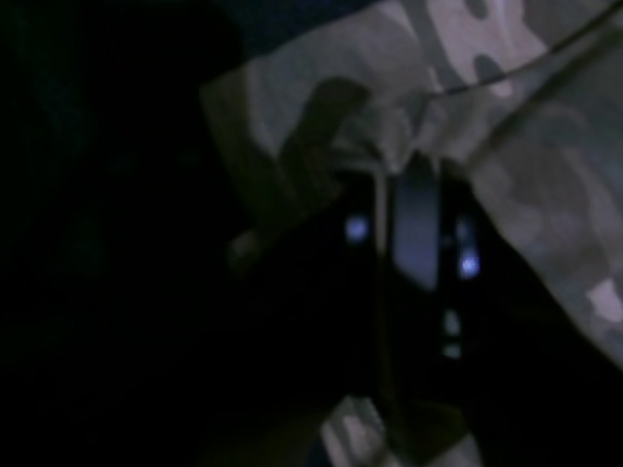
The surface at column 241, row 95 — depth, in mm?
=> 163 mm
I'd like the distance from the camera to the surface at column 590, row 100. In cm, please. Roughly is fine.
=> 14 cm
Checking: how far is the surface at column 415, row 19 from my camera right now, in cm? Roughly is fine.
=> 15 cm
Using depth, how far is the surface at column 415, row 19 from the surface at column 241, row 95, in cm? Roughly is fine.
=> 5 cm
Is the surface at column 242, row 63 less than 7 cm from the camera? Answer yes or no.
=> no
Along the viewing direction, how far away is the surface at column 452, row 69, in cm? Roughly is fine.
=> 15 cm
